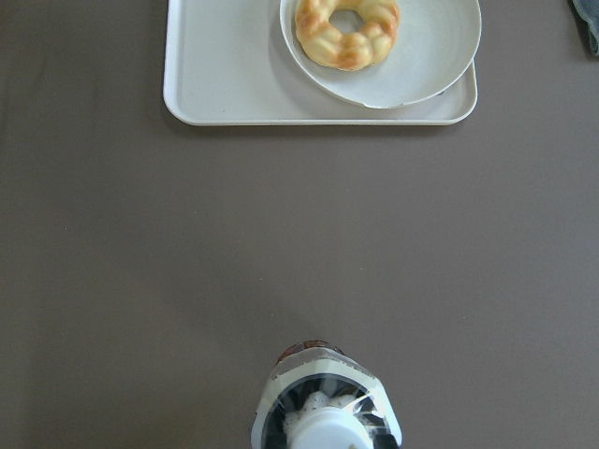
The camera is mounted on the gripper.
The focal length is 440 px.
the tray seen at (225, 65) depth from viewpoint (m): 0.438
